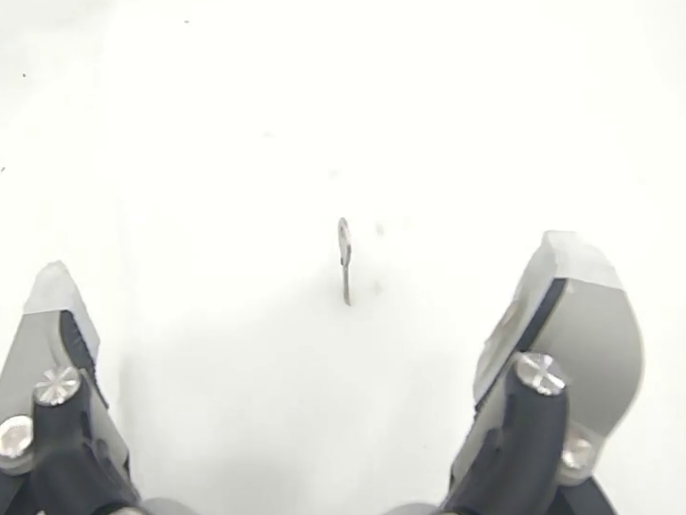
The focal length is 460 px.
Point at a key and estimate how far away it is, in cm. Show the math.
Position in the image: (344, 258)
Edge pixels: (342, 217), (350, 305)
Size in the image = √((350 − 342)² + (305 − 217)²) = 88 px
True size ≈ 3.8 cm
Distance from the camera = focal length × true size / size in the image = 460 × 3.8 / 88 = 19.9 cm
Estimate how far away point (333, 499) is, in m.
0.16
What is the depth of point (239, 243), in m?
0.20
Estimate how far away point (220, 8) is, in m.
0.26
